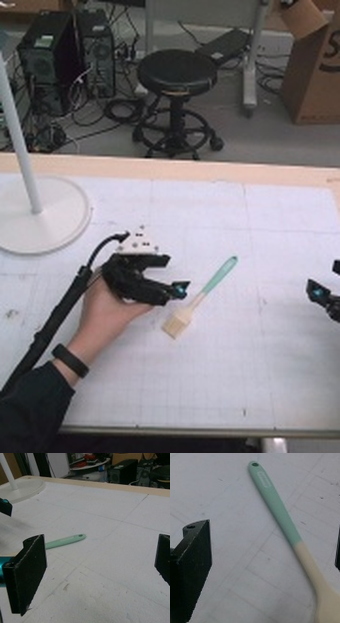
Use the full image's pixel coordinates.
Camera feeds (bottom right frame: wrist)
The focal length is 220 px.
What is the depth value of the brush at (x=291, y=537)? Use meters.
0.170 meters
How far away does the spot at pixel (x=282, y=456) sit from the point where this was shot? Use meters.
0.246 meters
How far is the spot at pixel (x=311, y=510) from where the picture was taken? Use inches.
7.8 inches
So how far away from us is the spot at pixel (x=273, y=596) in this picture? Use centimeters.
14.3 centimeters
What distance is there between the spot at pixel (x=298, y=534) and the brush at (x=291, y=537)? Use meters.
0.006 meters
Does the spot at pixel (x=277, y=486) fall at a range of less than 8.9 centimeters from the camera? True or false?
false
